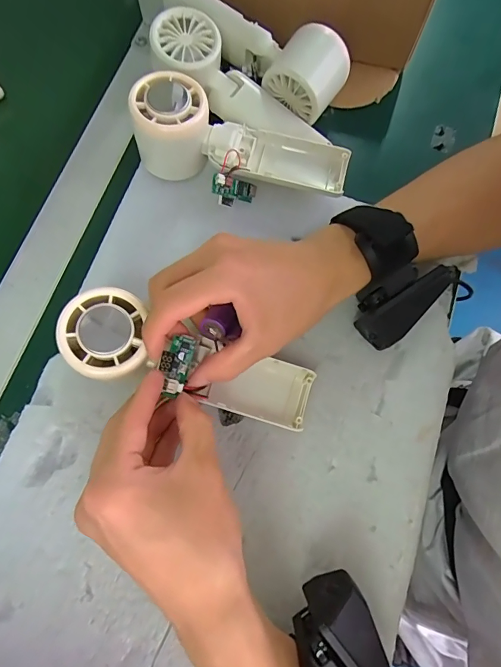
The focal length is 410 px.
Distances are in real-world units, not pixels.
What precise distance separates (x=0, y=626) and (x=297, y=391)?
9.22 inches

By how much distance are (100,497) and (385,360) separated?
209 millimetres

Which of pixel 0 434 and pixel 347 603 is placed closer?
pixel 347 603

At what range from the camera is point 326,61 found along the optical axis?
0.328m

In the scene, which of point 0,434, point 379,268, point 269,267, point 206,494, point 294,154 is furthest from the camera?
point 294,154

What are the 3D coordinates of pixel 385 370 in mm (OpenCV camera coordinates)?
(98, 27, 295)

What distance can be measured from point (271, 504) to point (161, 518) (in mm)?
107

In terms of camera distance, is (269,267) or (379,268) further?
(379,268)

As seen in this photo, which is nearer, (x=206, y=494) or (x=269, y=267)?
(x=206, y=494)

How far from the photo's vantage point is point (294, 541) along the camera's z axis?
0.879 feet

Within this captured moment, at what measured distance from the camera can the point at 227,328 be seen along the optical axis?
254 mm

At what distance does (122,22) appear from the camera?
0.493 metres

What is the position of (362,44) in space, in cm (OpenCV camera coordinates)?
(9.8, -25.2, 35.4)

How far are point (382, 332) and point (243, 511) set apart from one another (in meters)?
0.154

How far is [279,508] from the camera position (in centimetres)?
27.4

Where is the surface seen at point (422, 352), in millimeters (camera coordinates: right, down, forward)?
(127, 14, 300)

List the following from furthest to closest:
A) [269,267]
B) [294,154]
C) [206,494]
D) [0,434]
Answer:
[294,154]
[0,434]
[269,267]
[206,494]

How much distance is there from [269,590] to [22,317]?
0.261 metres

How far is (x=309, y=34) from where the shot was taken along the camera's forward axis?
0.319 meters

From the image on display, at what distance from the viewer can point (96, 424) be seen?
282 millimetres

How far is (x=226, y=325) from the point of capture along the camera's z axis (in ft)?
0.834

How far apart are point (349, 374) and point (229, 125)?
0.688ft

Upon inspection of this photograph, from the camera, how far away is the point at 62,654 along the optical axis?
24.5cm
